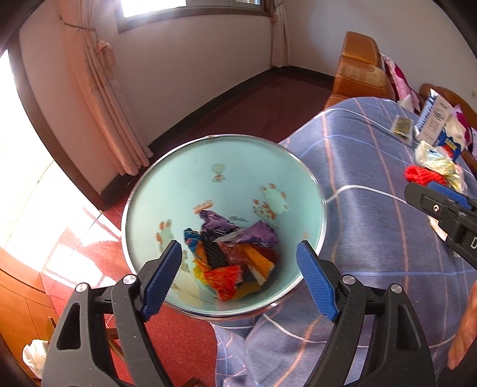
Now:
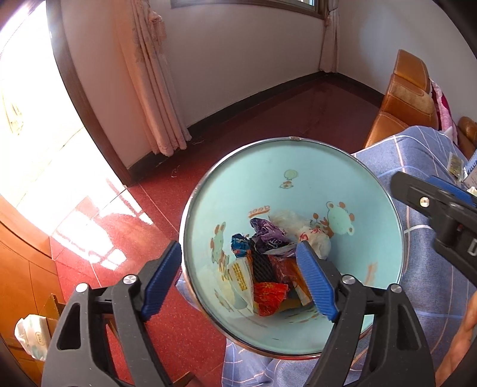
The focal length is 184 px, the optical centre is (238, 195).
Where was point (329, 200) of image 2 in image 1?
[261, 184]
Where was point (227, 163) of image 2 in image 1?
[156, 169]
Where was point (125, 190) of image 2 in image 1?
[101, 214]
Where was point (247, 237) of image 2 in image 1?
[198, 230]
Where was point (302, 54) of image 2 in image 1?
[251, 53]
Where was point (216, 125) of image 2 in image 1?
[176, 137]
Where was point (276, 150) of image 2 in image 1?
[197, 150]
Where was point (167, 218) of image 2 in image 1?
hidden
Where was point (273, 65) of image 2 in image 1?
[223, 70]
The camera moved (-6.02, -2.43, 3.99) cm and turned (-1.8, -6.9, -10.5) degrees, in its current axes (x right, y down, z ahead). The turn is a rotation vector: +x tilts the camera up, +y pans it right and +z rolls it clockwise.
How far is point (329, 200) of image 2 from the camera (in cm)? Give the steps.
Same point in image 1: (261, 184)
Lens distortion: too large to triangulate
Estimated depth: about 25.0 cm
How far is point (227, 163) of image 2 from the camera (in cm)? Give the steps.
Same point in image 1: (156, 169)
Lens distortion: too large to triangulate
Estimated depth: about 18.8 cm
